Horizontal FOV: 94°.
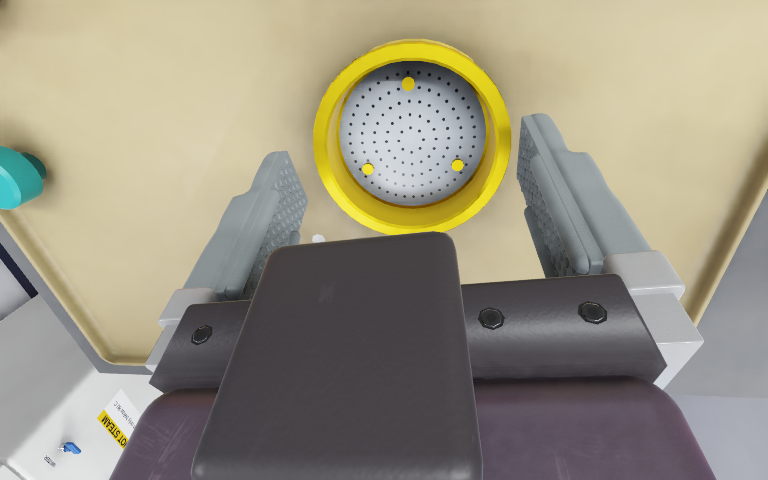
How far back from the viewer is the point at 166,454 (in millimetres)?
60

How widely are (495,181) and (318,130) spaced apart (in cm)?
8.5

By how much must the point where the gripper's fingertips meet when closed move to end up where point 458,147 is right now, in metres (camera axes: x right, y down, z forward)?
(0.030, -0.014, 0.027)

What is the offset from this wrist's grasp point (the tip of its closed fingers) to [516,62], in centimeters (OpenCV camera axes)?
(5.4, -4.9, 1.3)

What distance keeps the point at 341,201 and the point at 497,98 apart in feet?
0.28

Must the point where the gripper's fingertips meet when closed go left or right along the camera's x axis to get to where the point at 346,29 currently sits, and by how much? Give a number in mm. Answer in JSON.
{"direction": "left", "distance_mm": 26}

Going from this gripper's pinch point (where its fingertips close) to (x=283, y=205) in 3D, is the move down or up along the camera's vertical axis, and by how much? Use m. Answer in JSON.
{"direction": "down", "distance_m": 0.020}

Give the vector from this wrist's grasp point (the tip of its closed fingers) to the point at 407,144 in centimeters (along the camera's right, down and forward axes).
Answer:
(0.4, -1.6, 2.9)

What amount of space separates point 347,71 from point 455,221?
0.09 m

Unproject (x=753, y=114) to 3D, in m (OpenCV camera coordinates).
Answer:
(0.174, -0.059, 0.169)

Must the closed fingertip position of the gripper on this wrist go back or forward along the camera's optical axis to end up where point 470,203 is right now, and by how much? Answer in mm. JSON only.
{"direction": "forward", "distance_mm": 20}

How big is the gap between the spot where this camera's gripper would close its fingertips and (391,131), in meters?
0.03

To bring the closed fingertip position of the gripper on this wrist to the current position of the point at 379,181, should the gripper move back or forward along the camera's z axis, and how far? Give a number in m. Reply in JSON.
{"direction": "forward", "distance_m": 0.041}

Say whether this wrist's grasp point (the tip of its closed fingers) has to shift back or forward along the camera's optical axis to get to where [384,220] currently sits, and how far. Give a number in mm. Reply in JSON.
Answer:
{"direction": "forward", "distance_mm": 32}

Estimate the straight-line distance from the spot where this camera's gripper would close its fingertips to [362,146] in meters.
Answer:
0.04

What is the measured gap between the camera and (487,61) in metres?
0.17

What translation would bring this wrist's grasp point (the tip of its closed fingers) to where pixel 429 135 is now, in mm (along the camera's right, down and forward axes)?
(15, -19, 26)

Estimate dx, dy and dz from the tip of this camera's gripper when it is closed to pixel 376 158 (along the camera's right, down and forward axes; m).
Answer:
(-0.012, -0.010, 0.035)

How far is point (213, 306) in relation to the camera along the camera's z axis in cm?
8.3

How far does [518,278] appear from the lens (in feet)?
0.76
